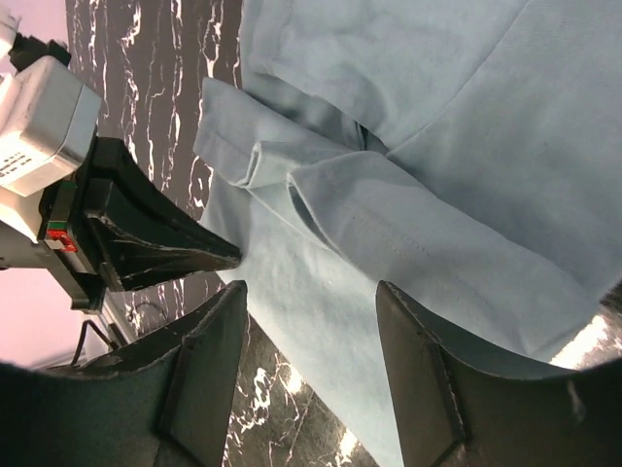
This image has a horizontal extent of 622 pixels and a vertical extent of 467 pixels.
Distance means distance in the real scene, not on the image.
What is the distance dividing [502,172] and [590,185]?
32 millimetres

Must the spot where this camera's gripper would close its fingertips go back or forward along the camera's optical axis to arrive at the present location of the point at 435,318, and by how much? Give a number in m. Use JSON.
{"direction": "back", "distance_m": 0.048}

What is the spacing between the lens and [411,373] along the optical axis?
97 millimetres

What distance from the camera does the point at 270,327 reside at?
0.871 ft

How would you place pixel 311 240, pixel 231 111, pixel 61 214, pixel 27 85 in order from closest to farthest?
pixel 27 85 < pixel 61 214 < pixel 311 240 < pixel 231 111

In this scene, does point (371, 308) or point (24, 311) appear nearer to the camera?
point (371, 308)

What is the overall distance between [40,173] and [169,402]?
0.121m

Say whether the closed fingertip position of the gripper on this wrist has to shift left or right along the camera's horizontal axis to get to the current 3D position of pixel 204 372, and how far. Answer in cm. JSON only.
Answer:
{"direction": "left", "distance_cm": 2.5}

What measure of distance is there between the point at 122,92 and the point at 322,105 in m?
0.339

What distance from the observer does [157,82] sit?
1.252 ft

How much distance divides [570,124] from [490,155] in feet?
0.102

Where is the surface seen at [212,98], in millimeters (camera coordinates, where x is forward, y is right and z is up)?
(267, -72, 98)

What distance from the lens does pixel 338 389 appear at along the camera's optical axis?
0.728 feet

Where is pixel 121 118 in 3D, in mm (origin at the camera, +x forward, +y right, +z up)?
(467, -239, 148)

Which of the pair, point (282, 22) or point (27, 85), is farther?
point (282, 22)

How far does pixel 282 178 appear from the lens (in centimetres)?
19.9

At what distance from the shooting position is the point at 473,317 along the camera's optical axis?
0.468ft

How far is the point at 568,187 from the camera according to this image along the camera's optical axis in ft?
0.491

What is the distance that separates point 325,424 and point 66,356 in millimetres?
845

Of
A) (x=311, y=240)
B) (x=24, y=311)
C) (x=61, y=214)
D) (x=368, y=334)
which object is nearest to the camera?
(x=61, y=214)

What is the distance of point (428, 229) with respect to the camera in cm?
15.3

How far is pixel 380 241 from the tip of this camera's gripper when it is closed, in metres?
0.034

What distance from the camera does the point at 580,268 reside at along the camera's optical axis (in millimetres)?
151

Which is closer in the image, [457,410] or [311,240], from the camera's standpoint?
[457,410]

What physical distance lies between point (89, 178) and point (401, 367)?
0.583ft

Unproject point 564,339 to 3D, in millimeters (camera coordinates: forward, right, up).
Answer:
(127, 84, -34)

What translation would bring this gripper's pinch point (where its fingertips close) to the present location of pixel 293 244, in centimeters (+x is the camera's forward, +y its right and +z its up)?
(10.1, -1.2, 1.5)
